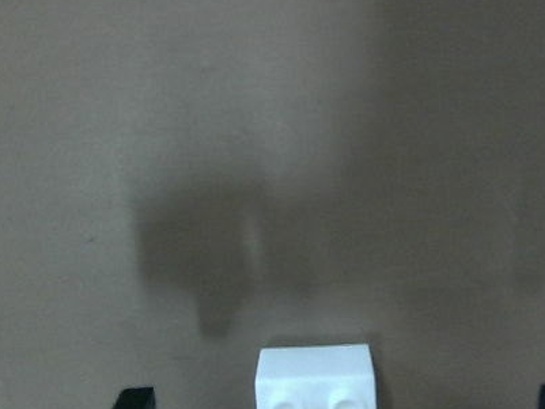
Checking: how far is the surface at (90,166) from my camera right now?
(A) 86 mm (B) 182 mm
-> (B)
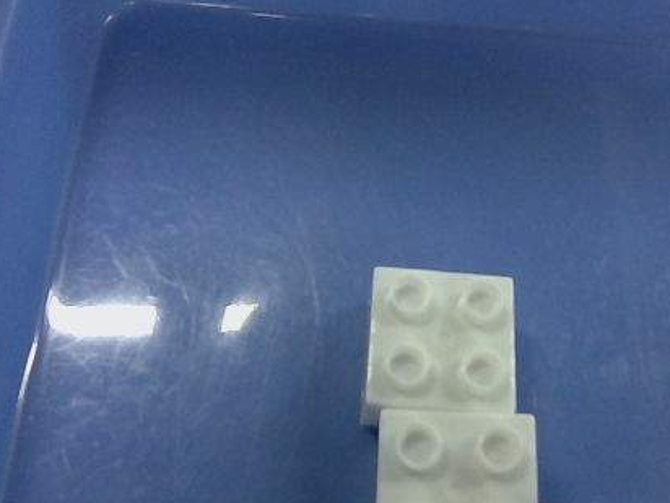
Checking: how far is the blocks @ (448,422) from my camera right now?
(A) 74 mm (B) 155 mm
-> (B)
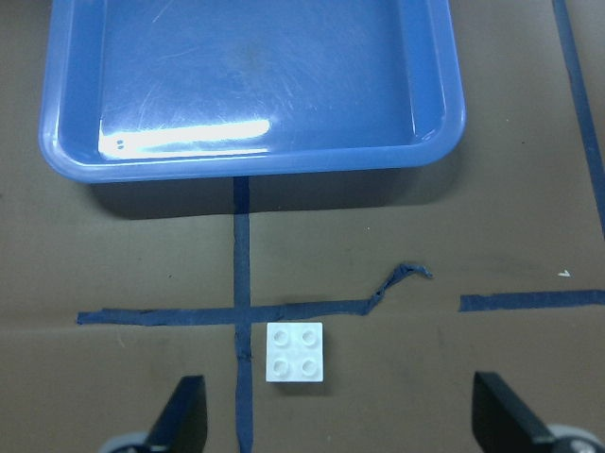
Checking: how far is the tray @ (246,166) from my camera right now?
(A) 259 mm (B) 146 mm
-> (A)
